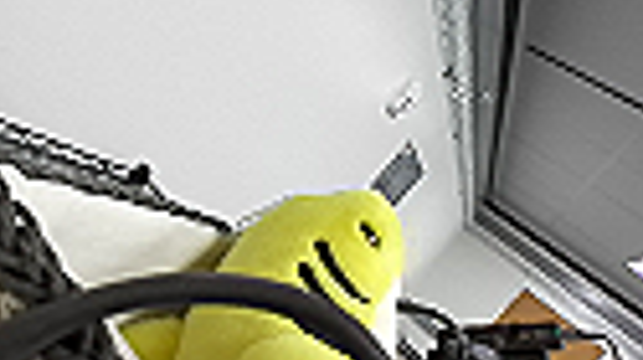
Between the surface at (331, 43) and the surface at (455, 192), what's closest to the camera?
Answer:
The surface at (331, 43).
Can you tell if the surface at (429, 54) is closer to the camera than the surface at (563, 151)?
Answer:
Yes.
distance from camera to the surface at (439, 192)?
Answer:
2.81 m.
depth of the surface at (547, 234)
Answer:
4.40 m.
Please report the distance between the lens and the surface at (295, 64).
Answer:
1.01 m.
